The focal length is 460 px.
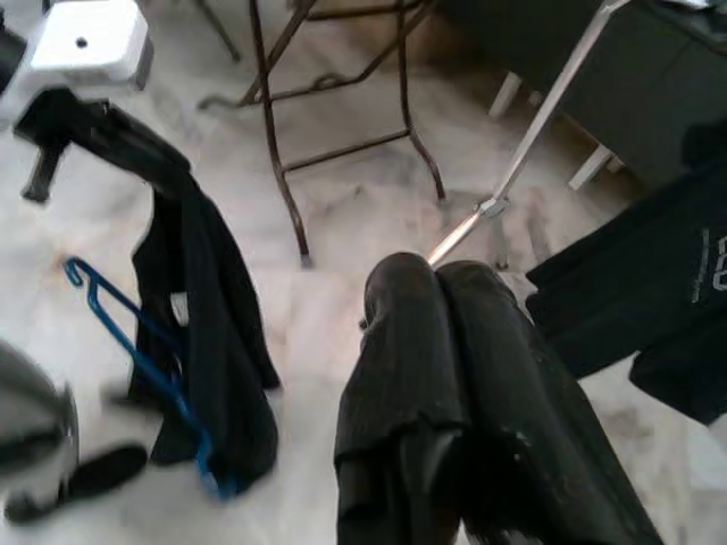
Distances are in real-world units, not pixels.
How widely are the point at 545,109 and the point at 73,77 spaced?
76.2cm

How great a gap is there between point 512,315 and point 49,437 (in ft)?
1.68

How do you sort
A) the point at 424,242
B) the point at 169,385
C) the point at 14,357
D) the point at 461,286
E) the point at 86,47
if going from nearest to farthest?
the point at 461,286 < the point at 86,47 < the point at 14,357 < the point at 169,385 < the point at 424,242

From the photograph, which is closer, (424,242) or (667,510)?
(667,510)

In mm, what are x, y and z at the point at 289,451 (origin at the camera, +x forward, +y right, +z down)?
(840, -140, 337)

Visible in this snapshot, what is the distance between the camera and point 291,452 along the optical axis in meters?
0.84

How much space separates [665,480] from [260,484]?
82.3cm

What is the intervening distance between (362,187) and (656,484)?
0.95 m

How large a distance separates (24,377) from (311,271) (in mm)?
681

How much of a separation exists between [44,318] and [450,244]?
800mm

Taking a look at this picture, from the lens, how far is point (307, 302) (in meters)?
1.01

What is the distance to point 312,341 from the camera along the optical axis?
3.153 feet

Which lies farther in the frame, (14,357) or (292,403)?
(292,403)

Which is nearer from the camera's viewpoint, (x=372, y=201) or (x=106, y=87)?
(x=106, y=87)

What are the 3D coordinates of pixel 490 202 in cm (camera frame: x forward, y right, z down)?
(89.6, 24.3, -12.7)

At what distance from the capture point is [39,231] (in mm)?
976

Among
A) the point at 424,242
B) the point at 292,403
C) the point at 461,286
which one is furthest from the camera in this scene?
the point at 424,242

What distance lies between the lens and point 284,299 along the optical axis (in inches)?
39.43

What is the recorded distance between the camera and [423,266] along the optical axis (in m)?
0.08

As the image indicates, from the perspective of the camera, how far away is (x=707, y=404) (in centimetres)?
58.2

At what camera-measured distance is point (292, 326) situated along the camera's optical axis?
38.15 inches

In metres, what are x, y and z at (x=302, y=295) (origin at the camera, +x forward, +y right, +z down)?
(1.016, -0.139, 0.062)

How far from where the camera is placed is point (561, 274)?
0.78m
